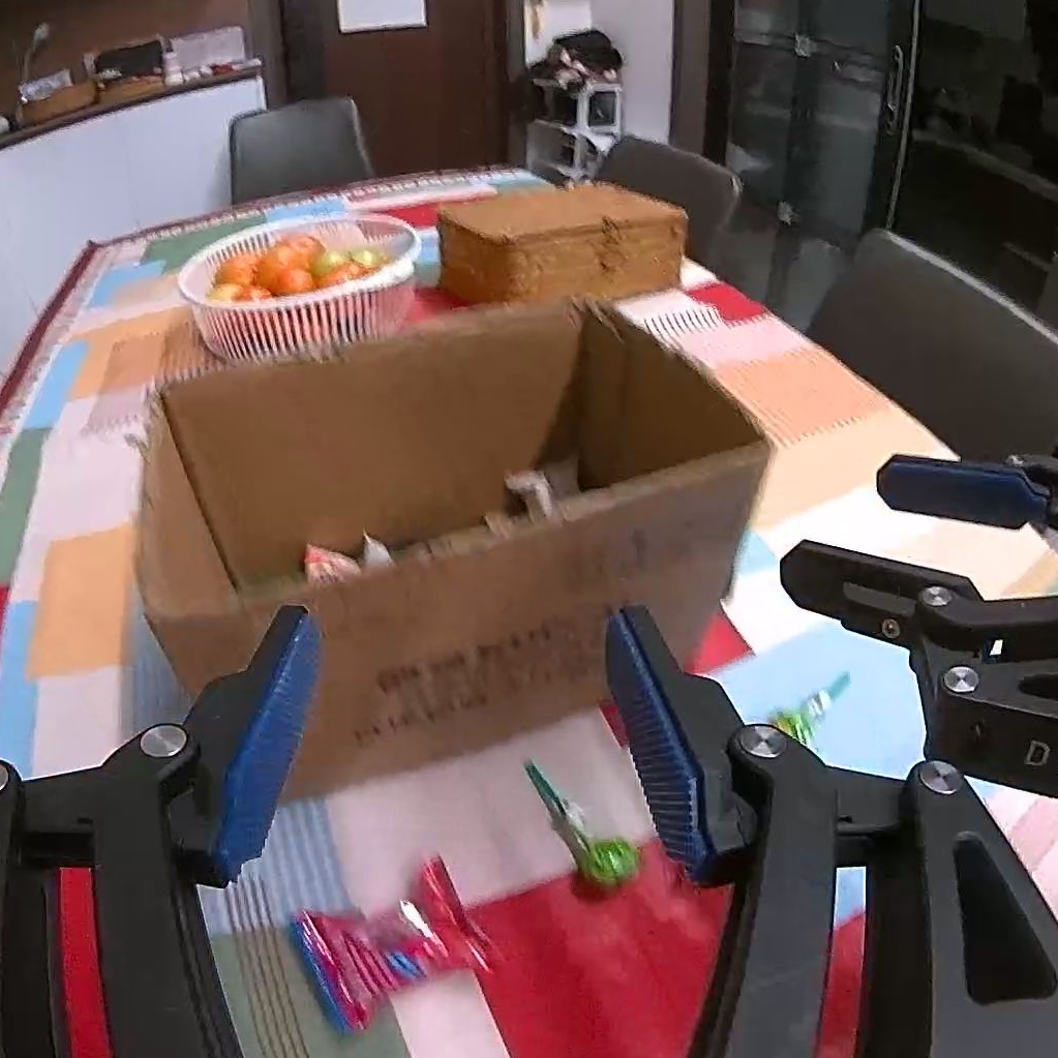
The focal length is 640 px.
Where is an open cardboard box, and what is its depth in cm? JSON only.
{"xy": [470, 644], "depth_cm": 21.9}
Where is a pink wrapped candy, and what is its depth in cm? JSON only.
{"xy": [391, 955], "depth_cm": 18.5}
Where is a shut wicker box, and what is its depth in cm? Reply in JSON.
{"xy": [563, 241], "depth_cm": 58.7}
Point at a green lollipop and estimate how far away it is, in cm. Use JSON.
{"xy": [599, 846], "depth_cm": 22.5}
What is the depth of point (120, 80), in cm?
152.6
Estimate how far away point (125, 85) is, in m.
1.529
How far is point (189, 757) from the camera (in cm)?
7.3
